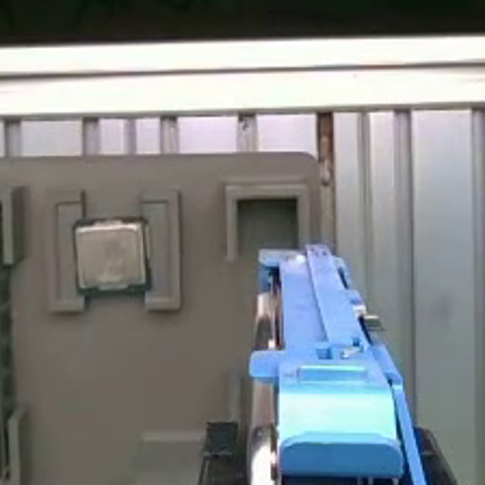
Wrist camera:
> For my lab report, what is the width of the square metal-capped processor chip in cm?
about 3.5 cm
